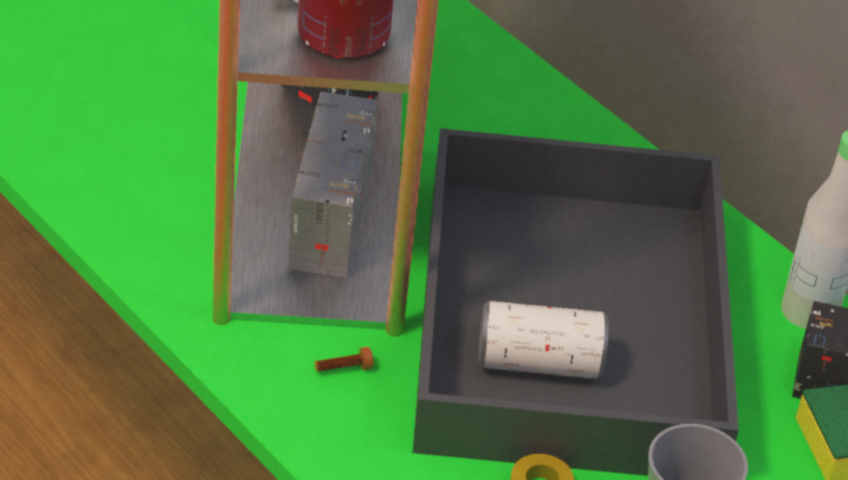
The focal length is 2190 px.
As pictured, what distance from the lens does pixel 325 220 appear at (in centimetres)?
219.1

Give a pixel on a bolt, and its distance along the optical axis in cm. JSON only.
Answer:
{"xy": [347, 361], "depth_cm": 214.6}

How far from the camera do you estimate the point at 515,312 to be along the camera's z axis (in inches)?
84.19

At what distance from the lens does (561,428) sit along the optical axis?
2.05 m

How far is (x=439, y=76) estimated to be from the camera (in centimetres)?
251.8

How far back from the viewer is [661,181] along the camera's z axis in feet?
7.71

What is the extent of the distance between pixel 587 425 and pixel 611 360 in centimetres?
16.2

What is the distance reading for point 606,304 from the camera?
2254 millimetres

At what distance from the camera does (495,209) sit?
7.709ft

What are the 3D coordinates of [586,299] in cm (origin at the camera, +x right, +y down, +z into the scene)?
(16.8, 6.1, 225.7)

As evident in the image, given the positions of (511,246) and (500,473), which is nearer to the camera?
(500,473)

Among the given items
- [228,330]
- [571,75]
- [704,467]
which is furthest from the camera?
[571,75]

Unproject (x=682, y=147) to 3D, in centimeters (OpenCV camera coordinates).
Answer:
(32.9, -11.8, 278.8)

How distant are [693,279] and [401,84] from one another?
464 millimetres

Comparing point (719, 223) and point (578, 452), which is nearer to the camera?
point (578, 452)

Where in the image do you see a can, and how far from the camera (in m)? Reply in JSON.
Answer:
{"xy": [543, 340], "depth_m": 2.127}

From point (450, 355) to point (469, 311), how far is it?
0.07m

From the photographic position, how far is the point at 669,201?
7.773ft

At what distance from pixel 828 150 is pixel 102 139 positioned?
0.85 meters
